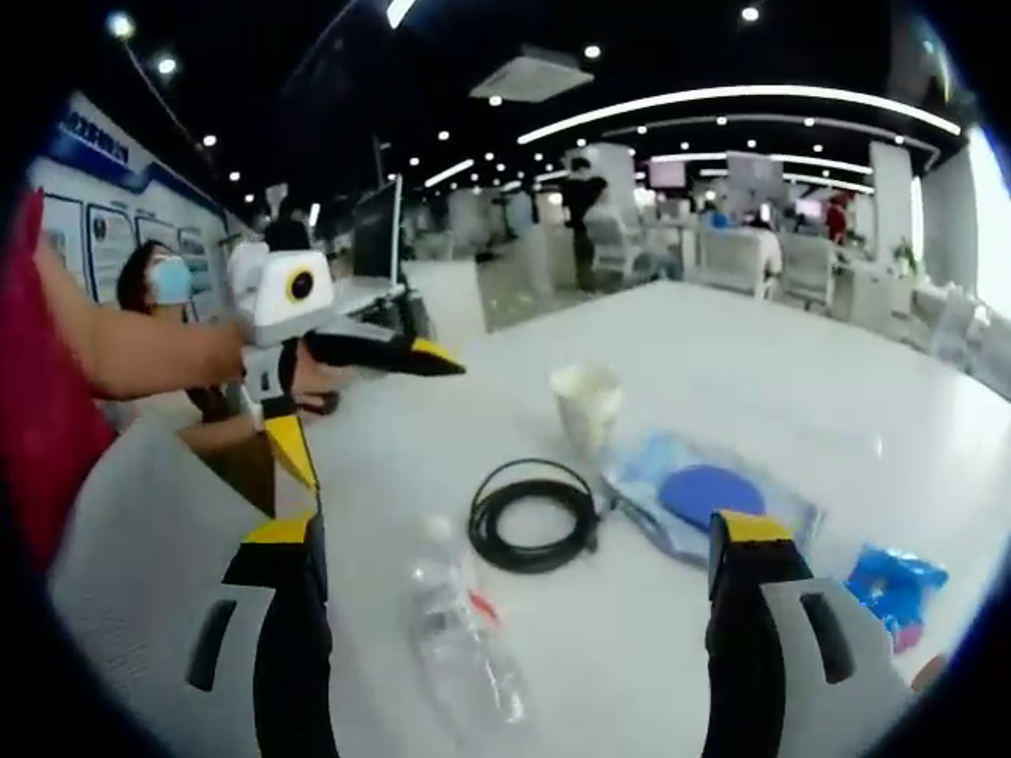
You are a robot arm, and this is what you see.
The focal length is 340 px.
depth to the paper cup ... 353 millimetres
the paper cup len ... 90 millimetres
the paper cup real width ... 63 millimetres
